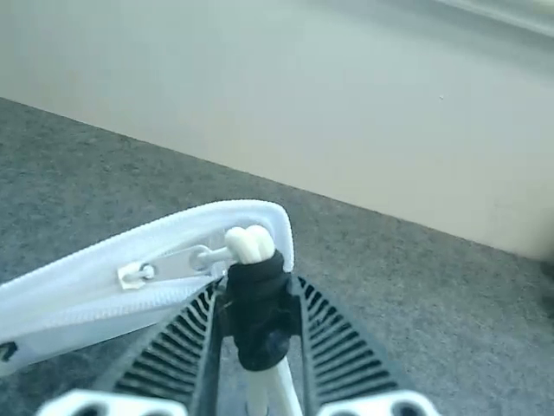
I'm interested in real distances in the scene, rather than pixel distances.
The Euclidean distance from pixel (401, 81) to pixel (492, 185) measures 18.6 centimetres.
Pixel (23, 153) lies at a distance from pixel (437, 46) of about 47.9 centimetres.
Looking through the camera, pixel (303, 51) is about 44.6 centimetres away.
Taking pixel (437, 46) as the reference, pixel (492, 185) is farther away by 8.2 centimetres.
The photo places pixel (31, 196) at a depth of 39.8 centimetres.
Relative to the camera, pixel (337, 77) sits at a depth of 45.7 centimetres.
The depth at pixel (23, 153) is 45.1 centimetres.
